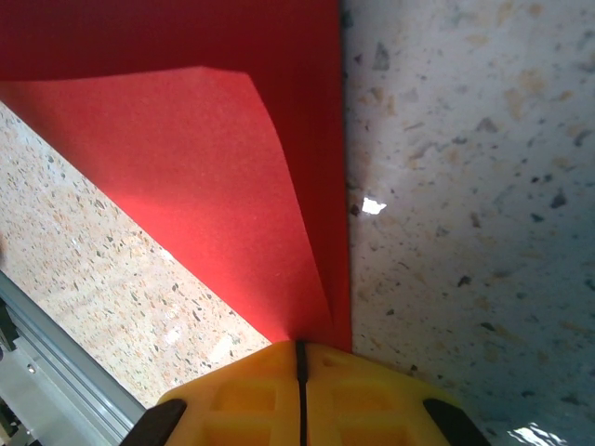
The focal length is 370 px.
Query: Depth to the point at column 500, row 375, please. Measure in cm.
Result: About 6.4 centimetres.
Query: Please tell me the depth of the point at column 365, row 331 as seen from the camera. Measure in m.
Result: I'd say 0.078 metres.
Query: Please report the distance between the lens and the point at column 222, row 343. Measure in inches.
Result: 4.6 inches, roughly.
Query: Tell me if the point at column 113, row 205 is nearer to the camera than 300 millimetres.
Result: Yes
